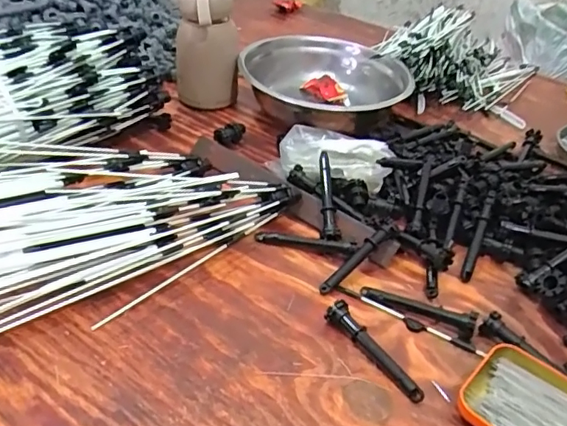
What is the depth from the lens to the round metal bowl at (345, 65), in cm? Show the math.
Edge pixels: (238, 61), (415, 87)
Real size across the line of sight ≈ 23.4 cm
Size in pixels = √((415 − 238)² + (87 − 61)²) = 179 px
Focal length ≈ 540 px
Depth = focal length × real size ÷ size in pixels = 540 × 23.4 ÷ 179 = 70.6 cm
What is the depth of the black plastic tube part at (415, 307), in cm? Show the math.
Edge pixels: (359, 290), (475, 328)
Real size across the line of sight ≈ 10.0 cm
Size in pixels = √((475 − 359)² + (328 − 290)²) = 122 px
Depth = focal length × real size ÷ size in pixels = 540 × 10.0 ÷ 122 = 44.3 cm
